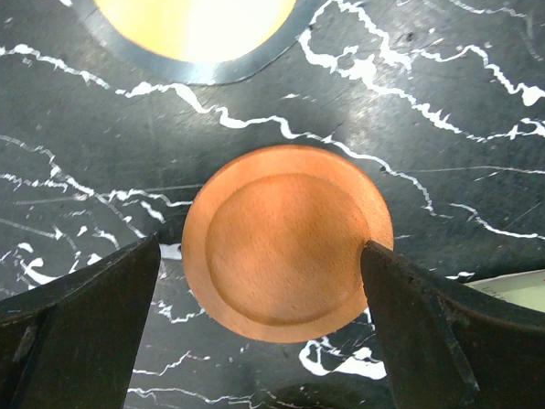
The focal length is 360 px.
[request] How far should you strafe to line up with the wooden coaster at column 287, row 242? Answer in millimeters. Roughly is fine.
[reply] right by 12 mm
